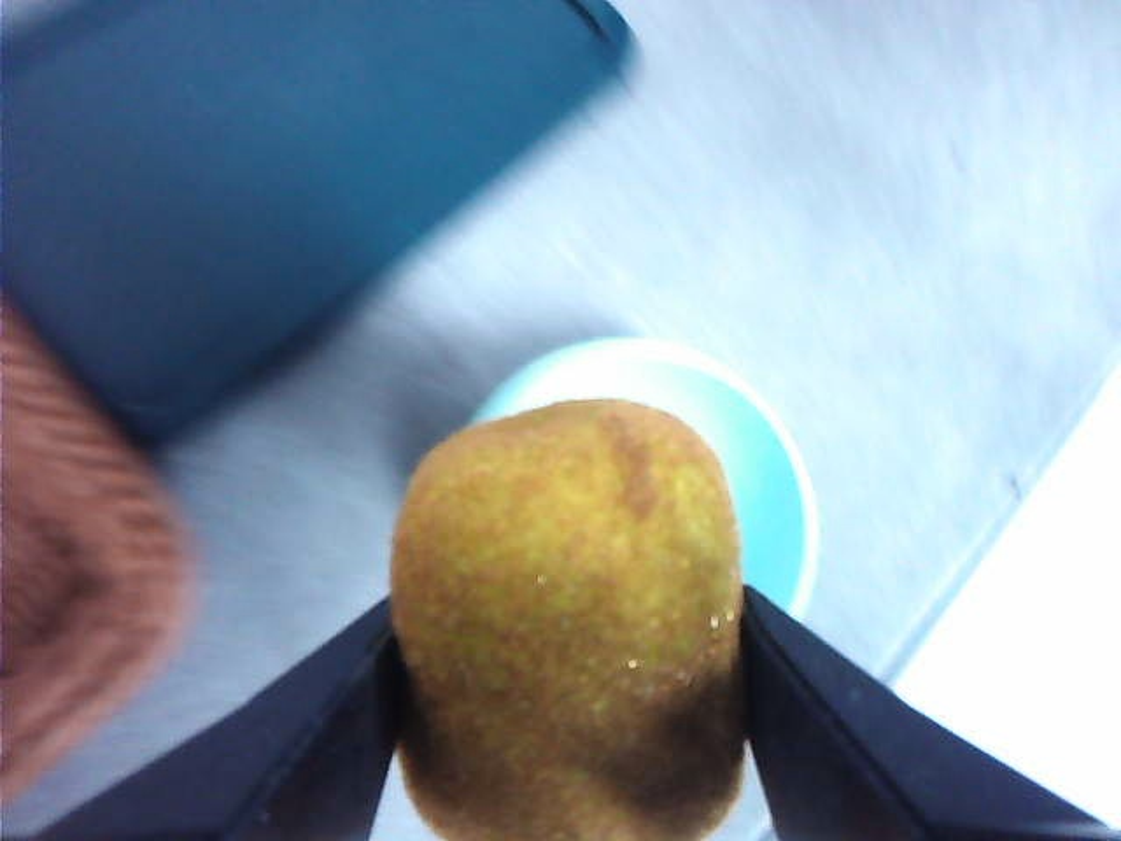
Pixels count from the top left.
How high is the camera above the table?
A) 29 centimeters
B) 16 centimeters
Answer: A
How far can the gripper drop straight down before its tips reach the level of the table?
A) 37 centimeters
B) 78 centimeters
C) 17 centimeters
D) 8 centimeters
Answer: C
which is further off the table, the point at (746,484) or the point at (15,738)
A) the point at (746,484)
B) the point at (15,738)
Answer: B
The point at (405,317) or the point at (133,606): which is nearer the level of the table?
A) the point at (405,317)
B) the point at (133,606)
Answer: A
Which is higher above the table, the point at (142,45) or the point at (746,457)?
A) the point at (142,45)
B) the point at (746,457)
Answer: B
